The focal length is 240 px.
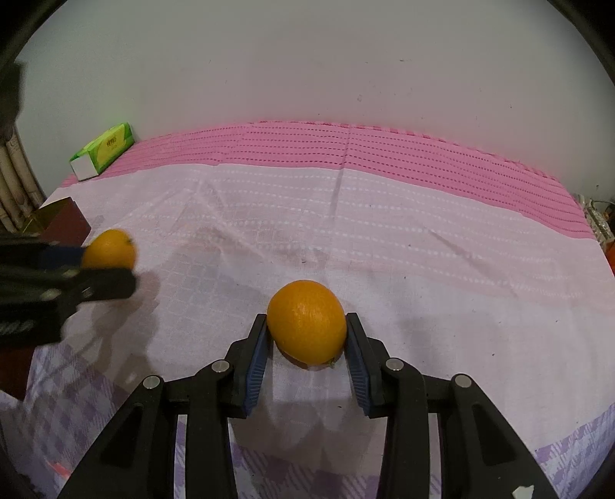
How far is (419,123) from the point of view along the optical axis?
286 mm

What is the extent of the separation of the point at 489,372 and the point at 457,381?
6.8 cm

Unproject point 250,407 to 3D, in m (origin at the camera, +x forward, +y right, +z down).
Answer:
(0.069, -0.019, 0.051)

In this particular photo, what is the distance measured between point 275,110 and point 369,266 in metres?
0.31

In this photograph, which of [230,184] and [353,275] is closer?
[353,275]

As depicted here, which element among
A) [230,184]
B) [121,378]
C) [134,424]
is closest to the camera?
[134,424]

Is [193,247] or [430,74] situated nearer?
[193,247]

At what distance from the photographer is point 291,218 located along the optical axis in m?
0.18

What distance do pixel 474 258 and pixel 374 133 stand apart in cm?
23.3

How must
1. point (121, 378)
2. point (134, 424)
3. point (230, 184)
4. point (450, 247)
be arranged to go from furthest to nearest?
point (230, 184)
point (450, 247)
point (121, 378)
point (134, 424)

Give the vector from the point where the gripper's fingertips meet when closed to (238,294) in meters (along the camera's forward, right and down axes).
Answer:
(0.009, -0.042, -0.015)

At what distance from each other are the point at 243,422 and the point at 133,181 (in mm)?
323

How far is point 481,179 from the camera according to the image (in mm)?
230

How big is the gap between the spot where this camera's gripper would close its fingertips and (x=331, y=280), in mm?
31

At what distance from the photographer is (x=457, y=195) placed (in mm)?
205

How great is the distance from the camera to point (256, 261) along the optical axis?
154mm

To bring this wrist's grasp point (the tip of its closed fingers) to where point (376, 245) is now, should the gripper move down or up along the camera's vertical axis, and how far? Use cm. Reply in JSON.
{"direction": "up", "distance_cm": 4.7}

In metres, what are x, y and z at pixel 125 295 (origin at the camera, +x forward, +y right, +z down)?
(0.109, -0.107, 0.021)

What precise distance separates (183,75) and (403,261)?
17.25 inches

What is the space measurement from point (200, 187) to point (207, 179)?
0.02 meters

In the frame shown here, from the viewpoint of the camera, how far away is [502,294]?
128 millimetres

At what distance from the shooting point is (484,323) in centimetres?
11.6

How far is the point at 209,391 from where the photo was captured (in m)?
0.06

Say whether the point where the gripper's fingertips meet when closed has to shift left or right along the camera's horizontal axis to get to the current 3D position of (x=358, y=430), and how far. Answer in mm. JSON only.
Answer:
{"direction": "right", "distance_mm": 23}

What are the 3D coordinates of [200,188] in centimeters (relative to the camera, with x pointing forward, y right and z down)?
(21.8, -10.9, -7.4)

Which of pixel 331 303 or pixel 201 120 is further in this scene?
pixel 201 120

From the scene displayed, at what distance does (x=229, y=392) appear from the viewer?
68 mm
